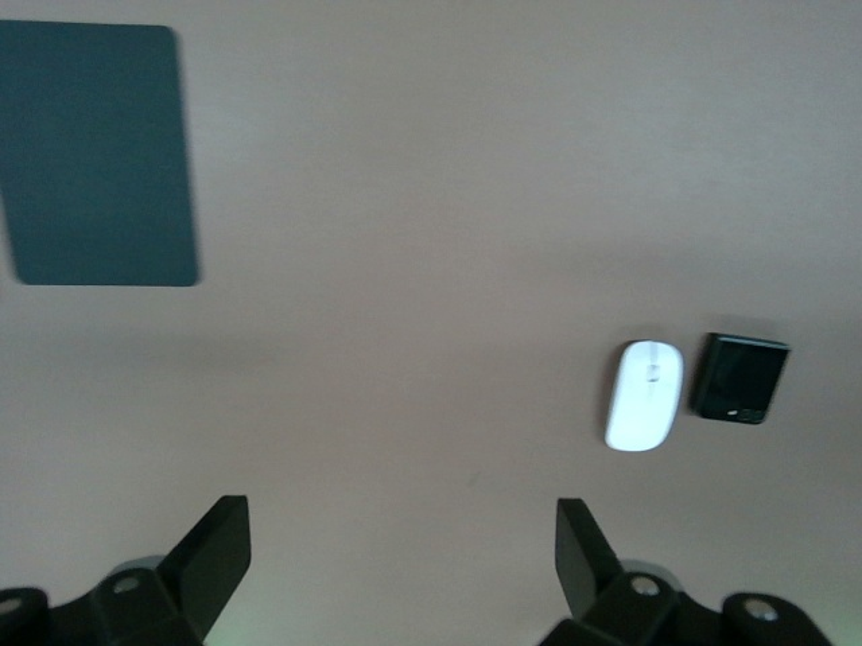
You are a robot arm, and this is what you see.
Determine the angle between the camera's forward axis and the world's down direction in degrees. 15°
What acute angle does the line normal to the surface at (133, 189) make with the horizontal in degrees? 89°
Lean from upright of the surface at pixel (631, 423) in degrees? 82°
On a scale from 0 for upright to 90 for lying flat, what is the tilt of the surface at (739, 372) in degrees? 89°
